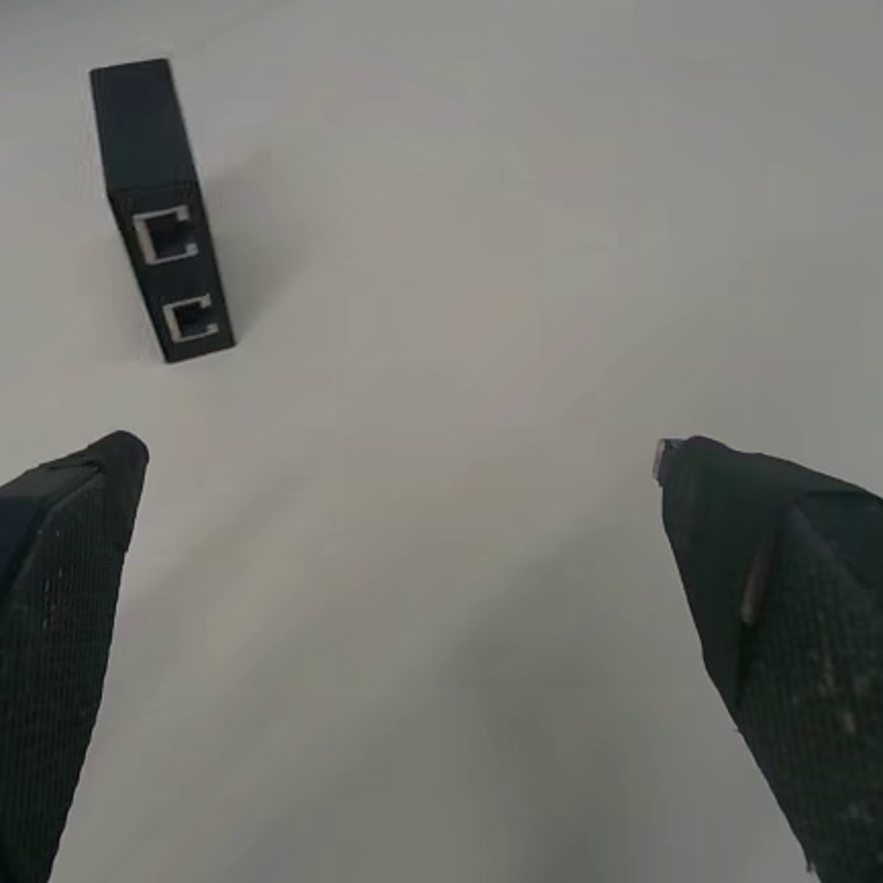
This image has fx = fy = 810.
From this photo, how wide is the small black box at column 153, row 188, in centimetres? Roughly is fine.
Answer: 2 centimeters
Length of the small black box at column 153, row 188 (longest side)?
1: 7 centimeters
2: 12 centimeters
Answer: 1
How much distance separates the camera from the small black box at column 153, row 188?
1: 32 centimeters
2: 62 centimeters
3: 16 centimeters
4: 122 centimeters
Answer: 3
